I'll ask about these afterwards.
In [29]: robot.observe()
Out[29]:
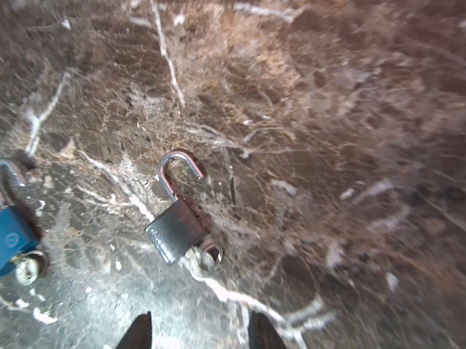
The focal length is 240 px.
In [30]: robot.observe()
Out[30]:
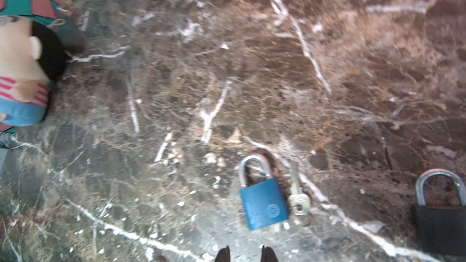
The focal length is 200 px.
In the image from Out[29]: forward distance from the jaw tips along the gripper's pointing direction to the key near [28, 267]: 7.6 centimetres
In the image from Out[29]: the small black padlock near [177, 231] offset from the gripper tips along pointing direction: 6.2 centimetres
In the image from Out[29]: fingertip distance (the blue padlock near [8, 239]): 16.4 centimetres
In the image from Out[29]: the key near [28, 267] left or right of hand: left
